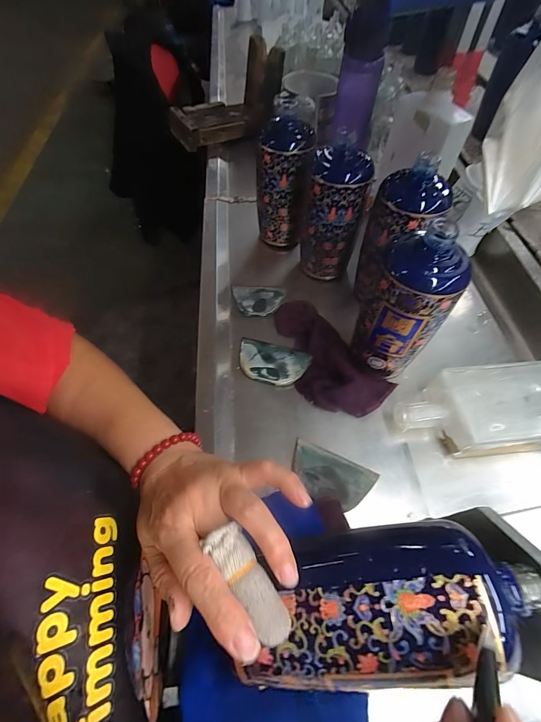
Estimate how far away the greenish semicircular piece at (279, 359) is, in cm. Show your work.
Opposite edges: (239, 352), (308, 368)
True size ≈ 9.1 cm
Apparent size = √((308 - 239)² + (368 - 352)²) = 71 px
Focal length ≈ 330 px
Depth = focal length · true size / apparent size = 330 · 9.1 / 71 = 42.3 cm
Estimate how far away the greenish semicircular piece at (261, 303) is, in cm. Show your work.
Opposite edges: (232, 294), (285, 296)
True size ≈ 7.7 cm
Apparent size = √((285 - 232)² + (296 - 294)²) = 53 px
Depth = focal length · true size / apparent size = 330 · 7.7 / 53 = 47.9 cm
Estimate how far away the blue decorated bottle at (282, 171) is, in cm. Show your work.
Opposite edges: (296, 94), (269, 247)
True size ≈ 22.6 cm
Apparent size = √((296 - 269)² + (247 - 94)²) = 155 px
Depth = focal length · true size / apparent size = 330 · 22.6 / 155 = 48.1 cm
